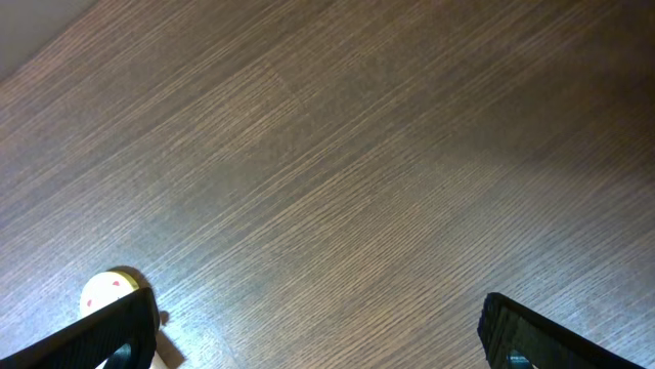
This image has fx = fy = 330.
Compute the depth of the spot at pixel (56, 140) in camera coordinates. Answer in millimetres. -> Roughly 291 mm.
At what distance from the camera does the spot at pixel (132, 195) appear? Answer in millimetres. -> It's roughly 283 mm from the lens.
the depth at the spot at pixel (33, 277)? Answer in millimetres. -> It's roughly 286 mm from the lens.
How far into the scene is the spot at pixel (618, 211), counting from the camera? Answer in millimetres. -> Maybe 253 mm.
